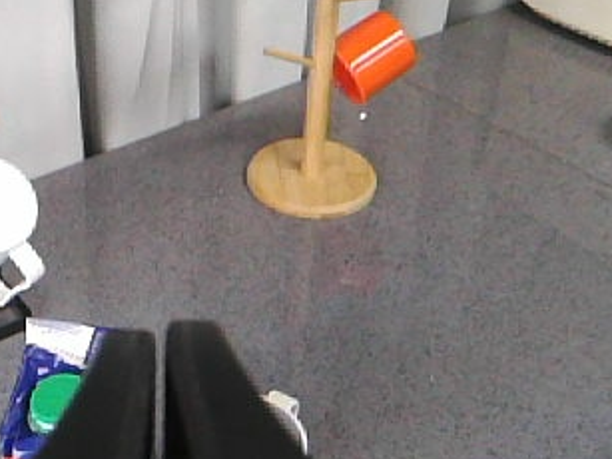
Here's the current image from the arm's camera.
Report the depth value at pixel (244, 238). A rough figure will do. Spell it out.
thirty-six inches
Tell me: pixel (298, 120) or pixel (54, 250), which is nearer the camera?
pixel (54, 250)
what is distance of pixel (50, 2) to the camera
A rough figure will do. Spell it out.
thirty-four inches
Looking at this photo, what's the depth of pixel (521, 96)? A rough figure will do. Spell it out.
forty-five inches
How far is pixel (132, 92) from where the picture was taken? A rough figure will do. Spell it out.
forty inches
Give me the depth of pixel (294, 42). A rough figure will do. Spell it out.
forty-three inches
